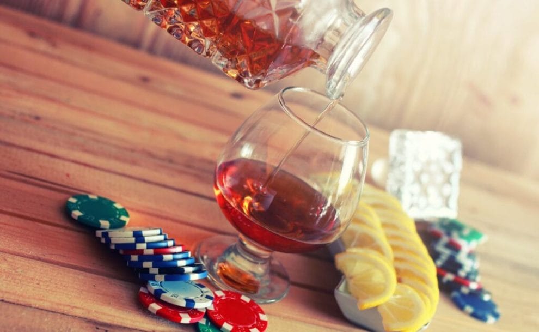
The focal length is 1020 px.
Operator: How far does point (31, 175) lie from the point of view of this shot?
Robot: 653 mm
Operator: depth of the red poker chip located at (169, 309)
Robot: 567 mm
Operator: Estimate how far from the lens the lemon slice located at (367, 277) is.
Robot: 631 mm
Operator: Need depth of the amber liquid in glass located at (274, 207) from the camera.
Robot: 604 mm
Operator: Would you say the blue poker chip located at (174, 276) lies more than 1000 mm from where the camera is? (Y/N)
Robot: N
Operator: What is the depth value of the green poker chip located at (97, 211)?
Robot: 635 mm
Operator: Let me know the depth of point (295, 166).
Robot: 623 mm
Operator: Judging from the image, how far is the blue poker chip located at (174, 276) from the red poker chip located at (169, 309)?
Robot: 19 mm
